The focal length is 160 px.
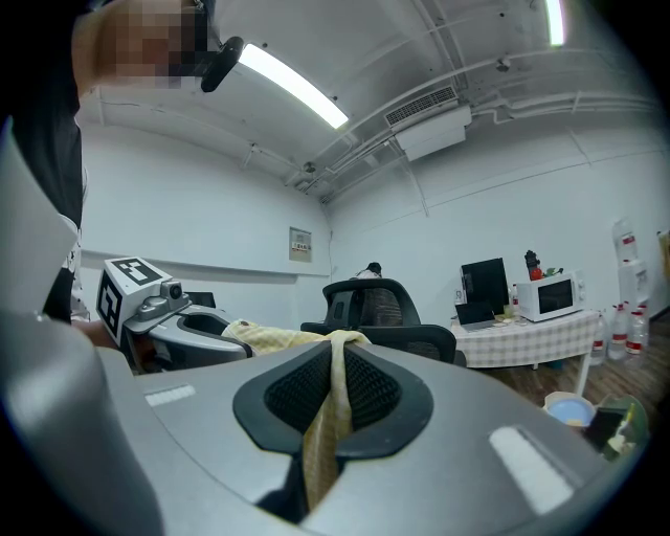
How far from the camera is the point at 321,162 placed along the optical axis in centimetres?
240.4

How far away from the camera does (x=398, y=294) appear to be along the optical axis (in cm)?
41.8

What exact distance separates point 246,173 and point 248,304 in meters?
1.937

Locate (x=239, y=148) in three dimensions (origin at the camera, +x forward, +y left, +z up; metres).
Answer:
(1.745, 1.405, 1.661)

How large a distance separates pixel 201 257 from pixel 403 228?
265.9 cm

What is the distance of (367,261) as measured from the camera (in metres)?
2.558

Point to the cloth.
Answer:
[330, 409]

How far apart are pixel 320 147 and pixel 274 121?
0.770 meters

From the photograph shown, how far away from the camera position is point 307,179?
264.1 cm

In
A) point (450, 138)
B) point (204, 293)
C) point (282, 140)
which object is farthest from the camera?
point (282, 140)

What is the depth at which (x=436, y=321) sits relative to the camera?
1786 millimetres

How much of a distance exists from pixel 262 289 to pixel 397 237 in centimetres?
209.1

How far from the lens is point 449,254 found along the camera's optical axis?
1748 millimetres

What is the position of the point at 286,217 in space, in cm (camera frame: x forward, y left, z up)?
(249.3, 84.8, 78.0)

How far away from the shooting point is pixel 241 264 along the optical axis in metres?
1.851

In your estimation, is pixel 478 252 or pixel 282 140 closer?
pixel 478 252

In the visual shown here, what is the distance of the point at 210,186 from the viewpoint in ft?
5.325

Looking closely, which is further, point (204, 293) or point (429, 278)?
point (429, 278)
